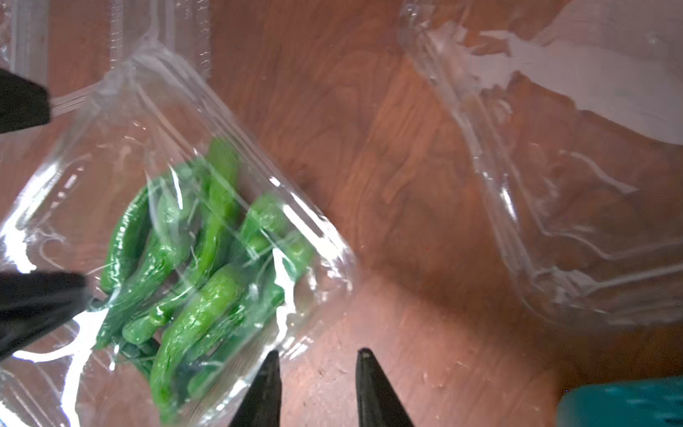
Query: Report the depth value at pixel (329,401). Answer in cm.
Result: 15.3 centimetres from the camera.
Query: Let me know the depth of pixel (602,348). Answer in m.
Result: It's about 0.125 metres away.
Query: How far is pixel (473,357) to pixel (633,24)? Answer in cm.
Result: Straight line: 15.6 centimetres.
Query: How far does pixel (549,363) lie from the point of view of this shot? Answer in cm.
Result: 12.9 centimetres from the camera.
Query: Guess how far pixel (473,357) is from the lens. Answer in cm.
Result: I'd estimate 13.7 centimetres.
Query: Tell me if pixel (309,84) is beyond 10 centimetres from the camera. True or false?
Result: True
